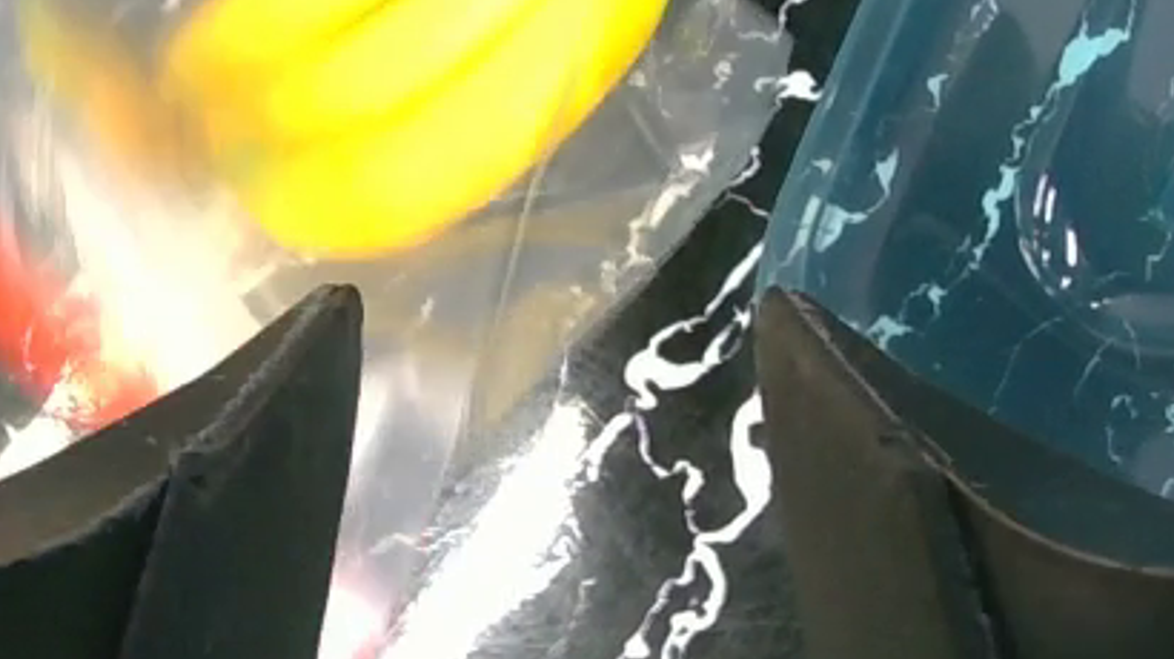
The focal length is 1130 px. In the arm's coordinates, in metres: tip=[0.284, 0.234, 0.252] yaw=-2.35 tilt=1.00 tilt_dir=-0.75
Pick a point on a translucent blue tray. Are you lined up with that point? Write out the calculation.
Translucent blue tray: pixel (1135, 176)
Where the gripper would land if lowered vertically: (605, 313)
Gap right in the picture ≈ 0.181 m
Gap up in the picture ≈ 0.044 m
Picture right, in the arm's axes = (cos(yaw), sin(yaw)) = (cos(-2.35), sin(-2.35)) = (-0.703, -0.711)
Picture up, in the arm's axes = (-sin(yaw), cos(yaw)) = (0.711, -0.703)
Move = gap right · picture right + gap up · picture up = 0.181 · (-0.703, -0.711) + 0.044 · (0.711, -0.703) = (-0.096, -0.160) m
New position = tip + move = (0.284, 0.234) + (-0.096, -0.160) = (0.188, 0.074) m
Distance to move = √((-0.096)² + (-0.160)²) = 0.187 m
Lined up (within 0.02 m)? 0.187 ≥ 0.02, so no
